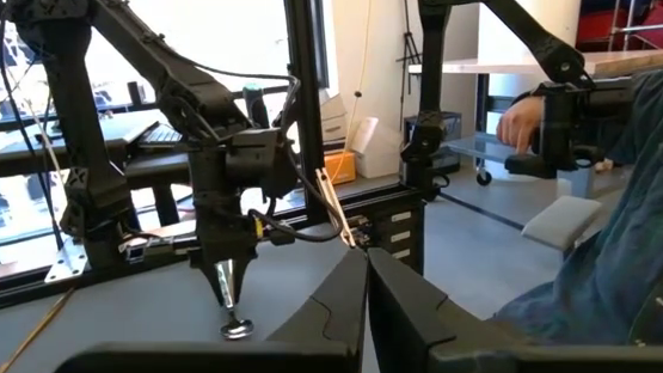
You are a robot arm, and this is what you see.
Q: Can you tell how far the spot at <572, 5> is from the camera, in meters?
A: 2.17 m
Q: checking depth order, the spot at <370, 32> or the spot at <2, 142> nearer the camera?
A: the spot at <2, 142>
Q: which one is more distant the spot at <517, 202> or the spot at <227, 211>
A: the spot at <517, 202>
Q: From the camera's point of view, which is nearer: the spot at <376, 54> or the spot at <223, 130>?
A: the spot at <223, 130>
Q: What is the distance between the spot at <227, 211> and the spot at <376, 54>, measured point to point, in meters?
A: 3.12 m
